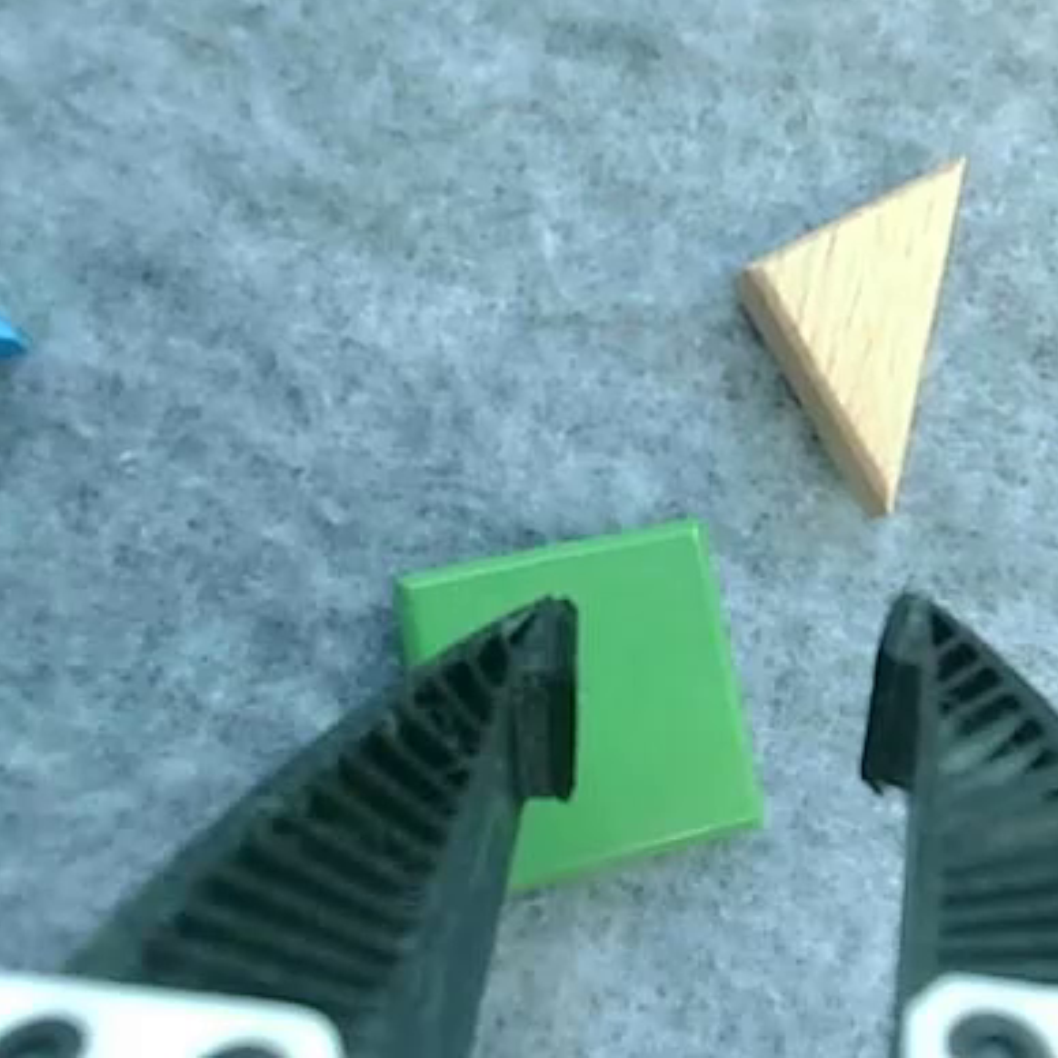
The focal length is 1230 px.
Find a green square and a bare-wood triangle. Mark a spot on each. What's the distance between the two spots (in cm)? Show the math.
Green square: at (598, 704), depth ≈ 13.6 cm
Bare-wood triangle: at (868, 320), depth ≈ 15.1 cm
Offset in the image plane ≈ 5.4 cm
Depth offset = 15.1 - 13.6 = 1.5 cm
Distance = √(offset in the image plane² + depth offset²) = √(5.4² + 1.5²) = 5.6 cm
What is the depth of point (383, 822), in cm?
9.5
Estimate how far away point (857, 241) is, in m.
0.153
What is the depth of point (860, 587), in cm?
15.4
